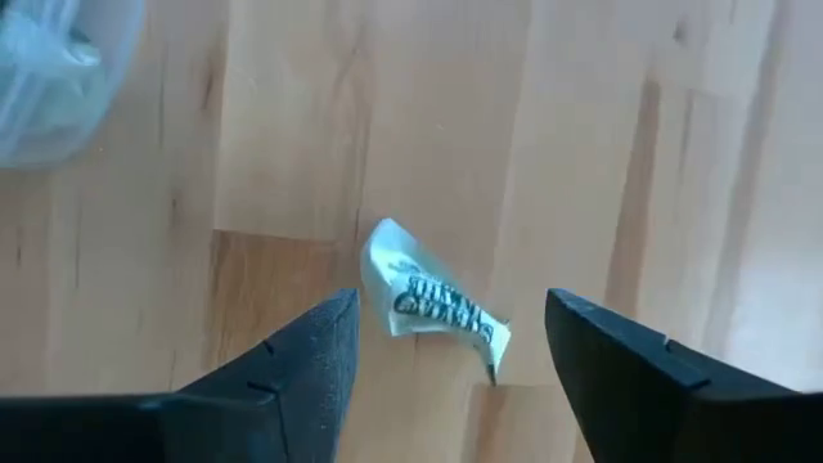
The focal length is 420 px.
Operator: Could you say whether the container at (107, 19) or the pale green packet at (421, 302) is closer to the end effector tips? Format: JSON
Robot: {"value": "pale green packet"}
